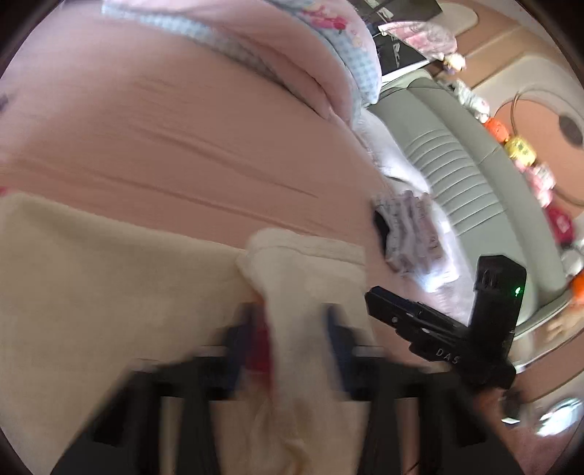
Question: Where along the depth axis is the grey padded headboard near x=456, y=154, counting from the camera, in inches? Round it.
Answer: about 32 in

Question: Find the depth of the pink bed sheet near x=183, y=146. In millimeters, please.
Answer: about 216 mm

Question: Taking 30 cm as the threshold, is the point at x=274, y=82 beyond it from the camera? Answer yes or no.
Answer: yes

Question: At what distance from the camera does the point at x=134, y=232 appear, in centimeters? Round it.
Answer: about 13 cm

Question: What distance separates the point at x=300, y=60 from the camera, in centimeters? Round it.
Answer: about 42 cm

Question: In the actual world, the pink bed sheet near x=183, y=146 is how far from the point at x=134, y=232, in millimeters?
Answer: about 137 mm

